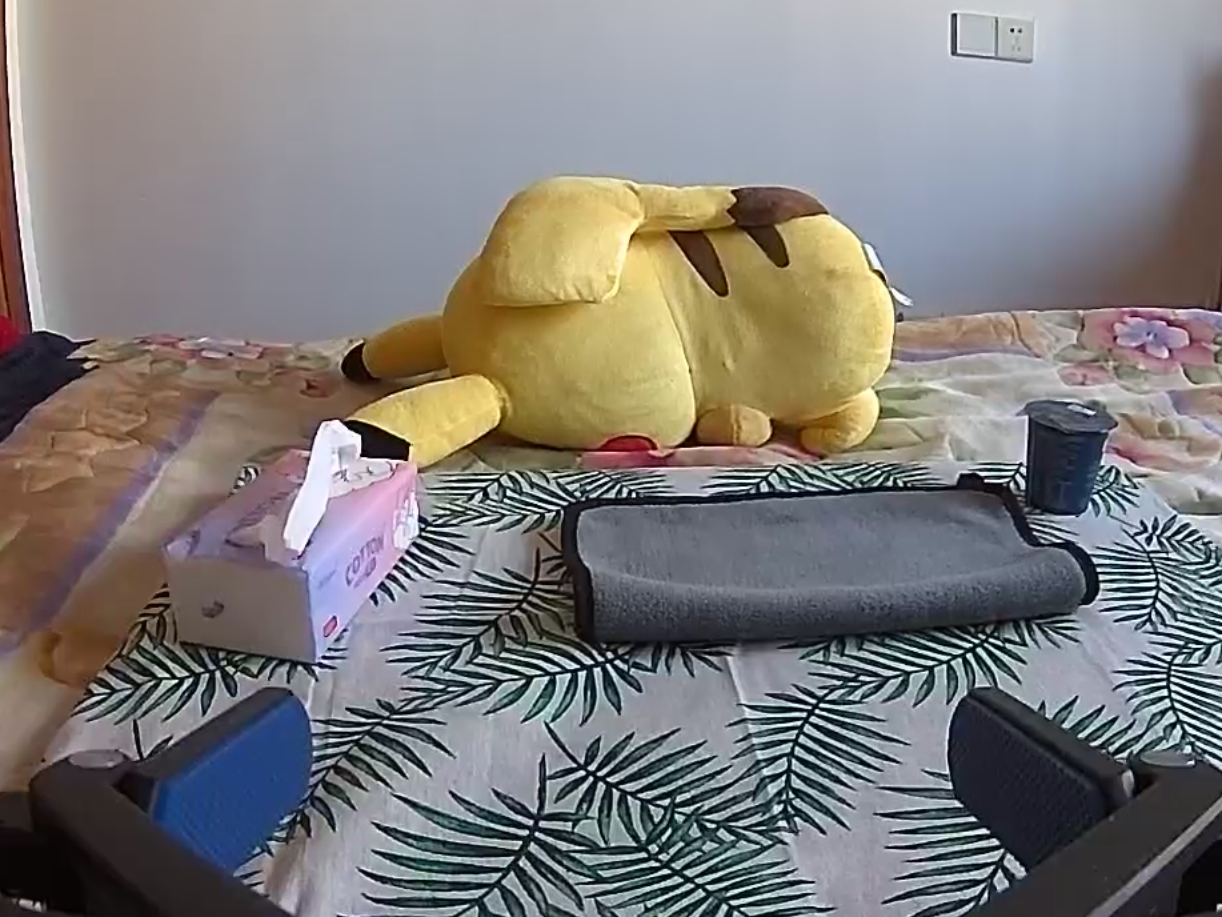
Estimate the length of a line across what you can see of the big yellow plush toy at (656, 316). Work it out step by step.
Actual size ~ 44.0 cm
Edge pixels: (403, 323), (893, 310)
Size in pixels = sqrt((893 - 403)**2 + (323 - 310)**2) = 490 px
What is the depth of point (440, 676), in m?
0.451
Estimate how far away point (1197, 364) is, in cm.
99.5
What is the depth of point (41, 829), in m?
0.081
